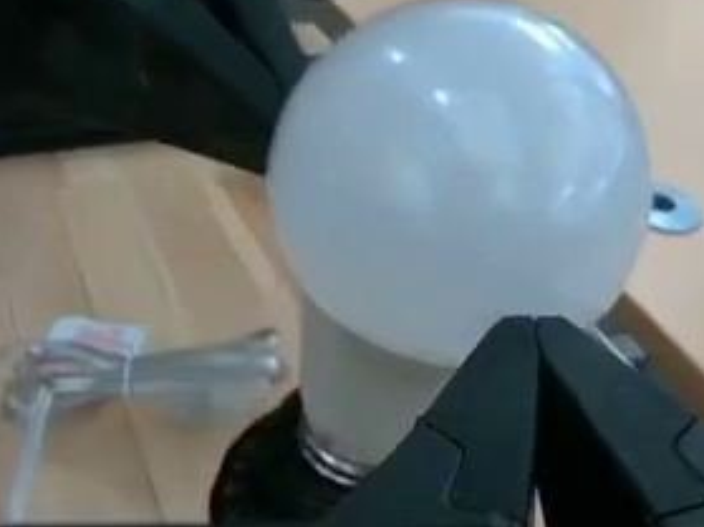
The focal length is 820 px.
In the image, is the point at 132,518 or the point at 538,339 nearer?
the point at 538,339

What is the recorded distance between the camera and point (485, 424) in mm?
75

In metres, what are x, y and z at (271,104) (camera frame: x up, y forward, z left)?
(0.029, 0.151, 0.014)

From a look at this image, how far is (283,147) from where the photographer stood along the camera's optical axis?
139 millimetres

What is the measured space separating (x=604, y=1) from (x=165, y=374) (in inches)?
30.55

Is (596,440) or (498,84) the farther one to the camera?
(498,84)

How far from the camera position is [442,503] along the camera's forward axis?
0.205 ft

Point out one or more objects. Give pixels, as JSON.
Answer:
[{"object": "socket", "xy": [266, 480]}]

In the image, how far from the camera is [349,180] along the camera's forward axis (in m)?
0.129

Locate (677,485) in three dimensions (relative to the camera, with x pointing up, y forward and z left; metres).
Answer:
(-0.017, 0.063, -0.026)

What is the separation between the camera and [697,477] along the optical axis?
0.208 ft

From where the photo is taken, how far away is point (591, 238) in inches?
5.03

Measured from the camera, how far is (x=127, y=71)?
0.522 ft

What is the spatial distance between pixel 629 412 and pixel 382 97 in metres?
0.070

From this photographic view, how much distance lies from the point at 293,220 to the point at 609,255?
5.2 centimetres

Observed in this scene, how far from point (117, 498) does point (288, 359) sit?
0.114m

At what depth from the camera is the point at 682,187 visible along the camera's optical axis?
2.127ft
